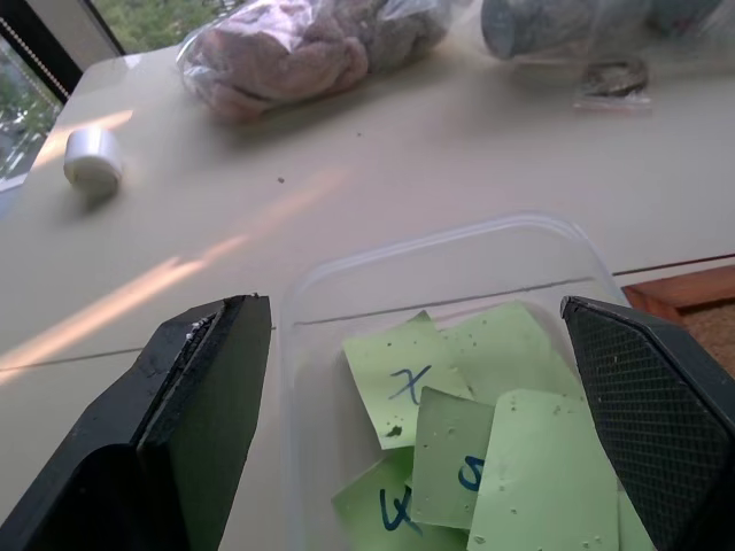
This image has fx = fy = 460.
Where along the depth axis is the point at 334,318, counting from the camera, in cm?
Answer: About 25.0 centimeters.
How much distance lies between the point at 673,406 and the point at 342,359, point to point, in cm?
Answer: About 18.0 centimeters, straight-line.
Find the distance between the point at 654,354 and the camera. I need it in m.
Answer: That's 0.068 meters.
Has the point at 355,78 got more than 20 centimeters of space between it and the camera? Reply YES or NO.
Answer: YES
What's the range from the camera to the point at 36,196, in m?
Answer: 0.392 meters, roughly.
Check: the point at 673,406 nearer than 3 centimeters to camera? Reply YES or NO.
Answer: NO
